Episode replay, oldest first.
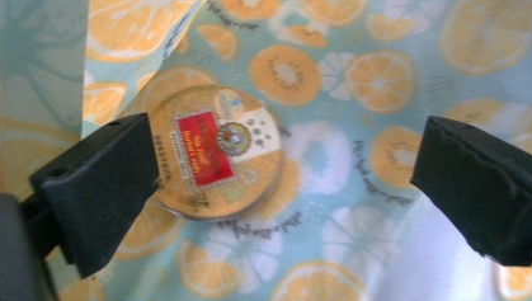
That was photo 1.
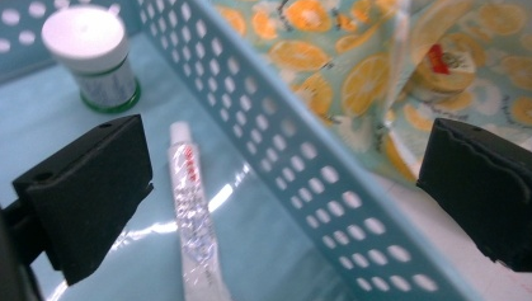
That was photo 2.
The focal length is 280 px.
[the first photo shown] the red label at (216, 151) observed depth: 13.4 cm.
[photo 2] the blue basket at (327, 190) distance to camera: 13.6 cm.
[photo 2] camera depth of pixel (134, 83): 19.4 cm.
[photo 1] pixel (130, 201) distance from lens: 7.7 cm.
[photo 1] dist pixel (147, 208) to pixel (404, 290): 14.1 cm.
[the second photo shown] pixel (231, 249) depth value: 17.0 cm.
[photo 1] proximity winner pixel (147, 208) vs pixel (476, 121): Pixel (147, 208).
